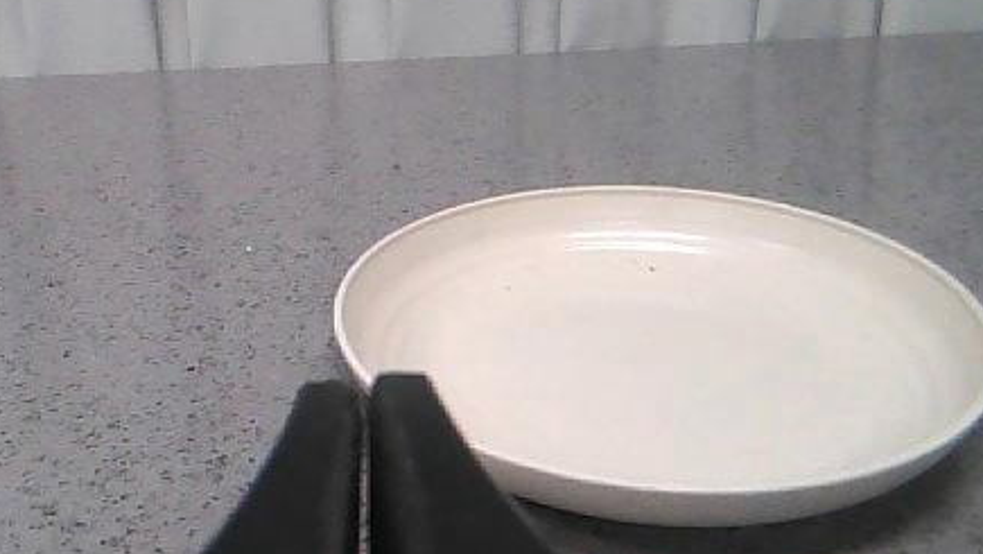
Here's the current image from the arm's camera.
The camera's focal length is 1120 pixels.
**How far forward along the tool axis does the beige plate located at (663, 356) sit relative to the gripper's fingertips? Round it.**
22 cm.

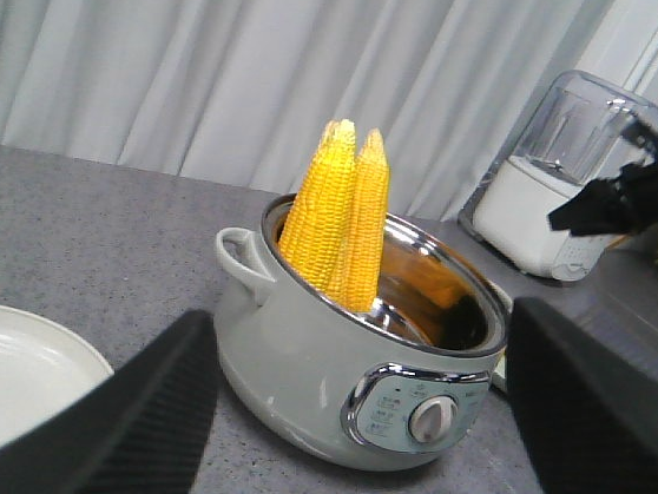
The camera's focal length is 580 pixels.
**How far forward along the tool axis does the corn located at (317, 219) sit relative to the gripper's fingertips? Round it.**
32 cm.

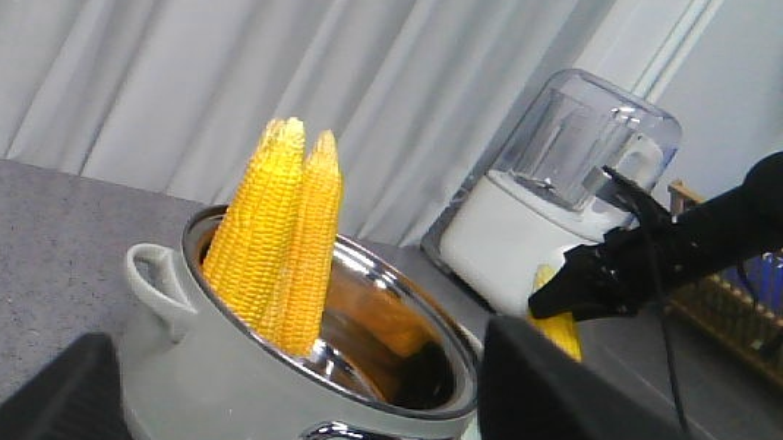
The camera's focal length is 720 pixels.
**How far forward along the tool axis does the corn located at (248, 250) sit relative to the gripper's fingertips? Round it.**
32 cm.

